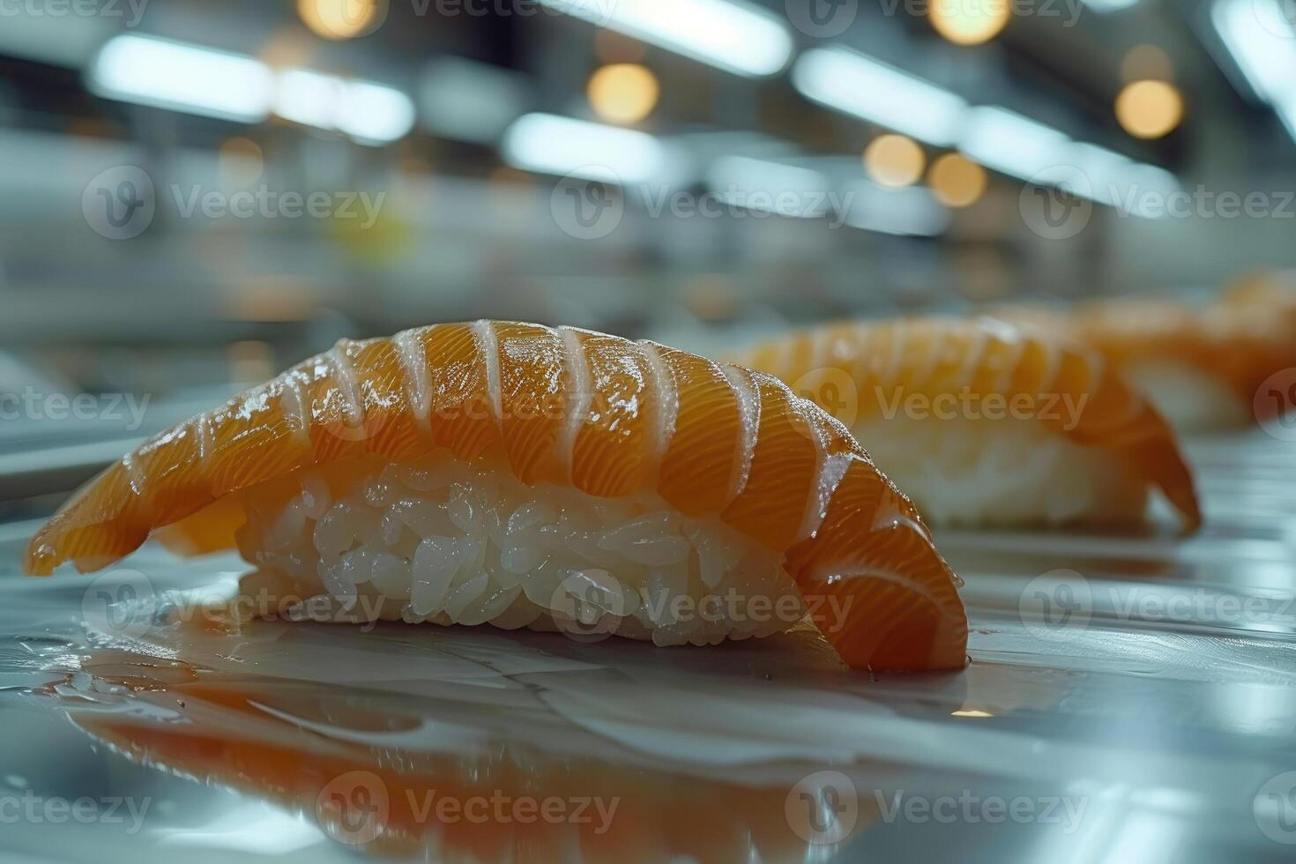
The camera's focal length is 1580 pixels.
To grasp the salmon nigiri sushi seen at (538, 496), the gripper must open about 2.6 cm.
